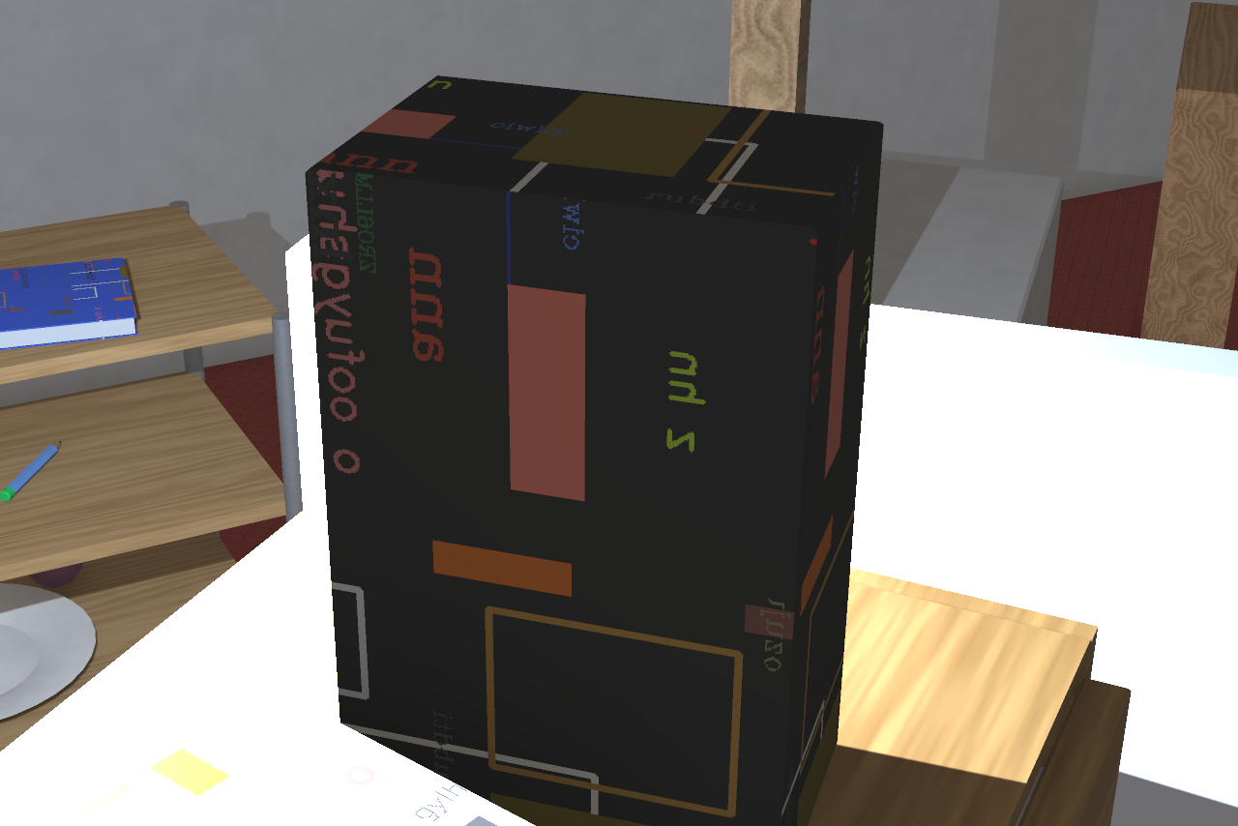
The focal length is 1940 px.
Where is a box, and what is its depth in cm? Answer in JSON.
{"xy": [595, 444], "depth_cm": 35.3}
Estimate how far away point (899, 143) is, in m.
3.802
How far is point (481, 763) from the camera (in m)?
0.394
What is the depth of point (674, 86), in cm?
350.3
